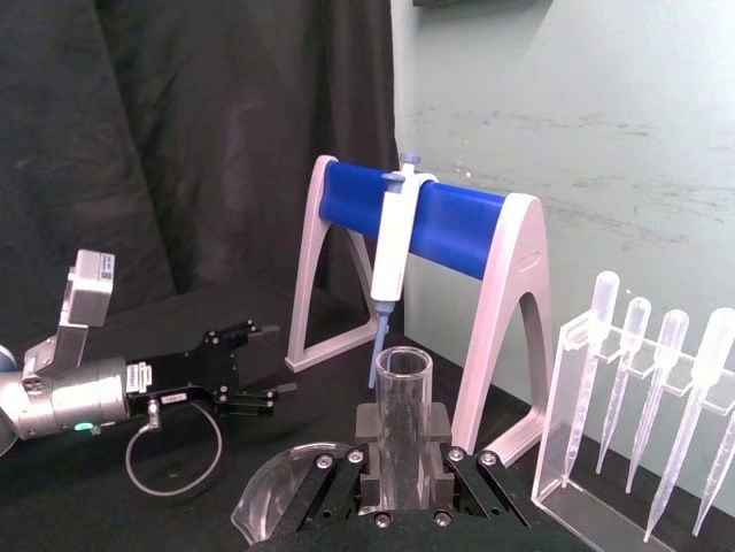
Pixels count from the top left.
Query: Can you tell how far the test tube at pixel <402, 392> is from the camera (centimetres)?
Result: 13.6 centimetres, roughly.
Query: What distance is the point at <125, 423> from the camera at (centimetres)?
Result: Maybe 52.3 centimetres.
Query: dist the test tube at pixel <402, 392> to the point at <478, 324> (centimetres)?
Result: About 24.5 centimetres.
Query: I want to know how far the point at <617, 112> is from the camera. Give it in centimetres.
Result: Somewhere near 63.1 centimetres.
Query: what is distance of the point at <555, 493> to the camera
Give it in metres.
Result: Its depth is about 0.411 metres.
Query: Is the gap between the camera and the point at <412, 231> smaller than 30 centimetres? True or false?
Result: False.
